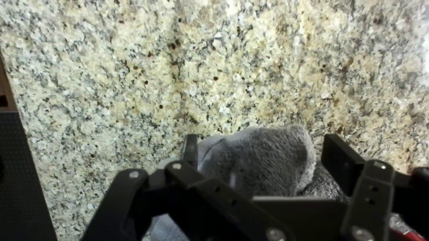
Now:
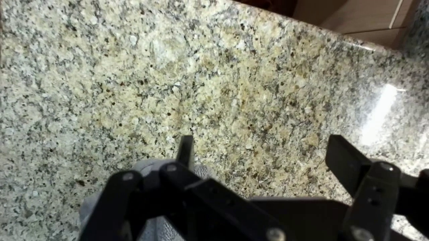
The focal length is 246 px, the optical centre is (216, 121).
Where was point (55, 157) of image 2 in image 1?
[99, 163]
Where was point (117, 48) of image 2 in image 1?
[132, 9]
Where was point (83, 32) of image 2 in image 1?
[87, 0]
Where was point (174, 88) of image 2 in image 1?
[215, 42]
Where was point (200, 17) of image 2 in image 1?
out of view
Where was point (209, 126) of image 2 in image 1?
[270, 80]
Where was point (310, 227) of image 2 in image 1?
on the gripper
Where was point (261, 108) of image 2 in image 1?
[335, 39]
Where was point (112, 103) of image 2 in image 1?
[145, 83]
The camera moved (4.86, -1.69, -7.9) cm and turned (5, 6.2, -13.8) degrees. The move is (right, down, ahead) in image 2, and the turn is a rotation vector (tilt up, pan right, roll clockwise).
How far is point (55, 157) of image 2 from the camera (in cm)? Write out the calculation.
Same point in image 1: (99, 163)
Lens distortion: small
Without the rotation = (99, 163) rotated by (-5, -6.2, 13.8) degrees = (53, 154)
Disparity in y = 154 - 157 = -3 px, too small to triangulate
Estimated depth ≈ 38.1 cm
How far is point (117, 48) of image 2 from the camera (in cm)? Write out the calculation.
Same point in image 1: (132, 9)
Lens distortion: small
Without the rotation = (132, 9) rotated by (-5, -6.2, 13.8) degrees = (132, 11)
Disparity in y = 11 - 48 = -37 px
Pixels from centre = 11 - 121 = -110 px
Depth = (focal length · move down - pixels from centre · move ahead) / disparity = (246 · (-1.69) - (-110) · (-7.9)) / (-37) = (-415.74 - 869) / (-37) = -1284.74 / (-37) = 34.7 cm
